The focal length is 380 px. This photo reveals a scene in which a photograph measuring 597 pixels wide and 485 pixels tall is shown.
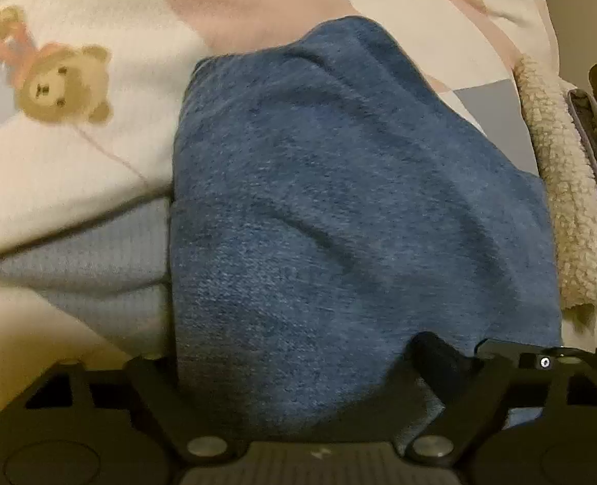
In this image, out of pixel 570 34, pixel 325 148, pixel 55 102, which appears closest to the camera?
pixel 55 102

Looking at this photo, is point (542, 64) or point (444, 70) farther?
point (542, 64)

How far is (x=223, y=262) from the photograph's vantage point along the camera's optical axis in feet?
0.365

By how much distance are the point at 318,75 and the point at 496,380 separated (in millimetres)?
113

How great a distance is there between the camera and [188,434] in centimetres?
6.6

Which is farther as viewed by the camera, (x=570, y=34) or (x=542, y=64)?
(x=570, y=34)

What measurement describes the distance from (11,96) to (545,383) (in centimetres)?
16.8

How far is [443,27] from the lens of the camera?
0.840 feet

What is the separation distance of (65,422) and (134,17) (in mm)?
130

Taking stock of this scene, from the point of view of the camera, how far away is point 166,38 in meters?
0.122

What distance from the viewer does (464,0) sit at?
313 millimetres

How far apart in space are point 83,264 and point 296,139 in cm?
7.9

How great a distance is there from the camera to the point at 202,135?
119mm

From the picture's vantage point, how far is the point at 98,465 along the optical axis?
0.053m

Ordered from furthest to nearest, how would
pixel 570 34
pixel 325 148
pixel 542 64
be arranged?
pixel 570 34
pixel 542 64
pixel 325 148

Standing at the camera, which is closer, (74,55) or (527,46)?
(74,55)

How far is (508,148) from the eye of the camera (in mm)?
285

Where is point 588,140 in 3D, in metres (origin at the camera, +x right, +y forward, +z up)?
(0.305, 0.313, 0.110)

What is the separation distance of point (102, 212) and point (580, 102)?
17.65 inches

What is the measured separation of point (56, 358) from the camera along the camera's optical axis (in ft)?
0.314

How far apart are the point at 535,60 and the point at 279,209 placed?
0.411 metres

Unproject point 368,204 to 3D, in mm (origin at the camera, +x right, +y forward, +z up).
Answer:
(25, 137, 14)

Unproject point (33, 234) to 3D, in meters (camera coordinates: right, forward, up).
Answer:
(-0.078, 0.094, 0.003)
